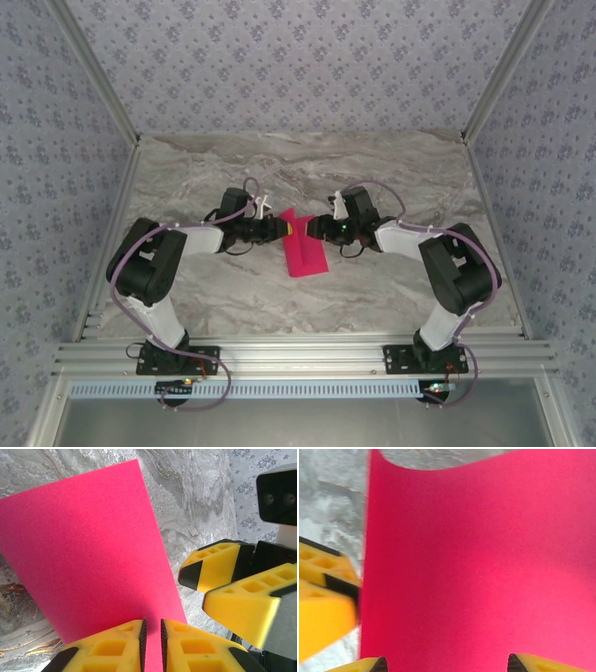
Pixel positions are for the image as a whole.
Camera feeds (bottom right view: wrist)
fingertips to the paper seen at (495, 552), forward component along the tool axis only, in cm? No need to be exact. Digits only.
7
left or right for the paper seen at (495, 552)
right
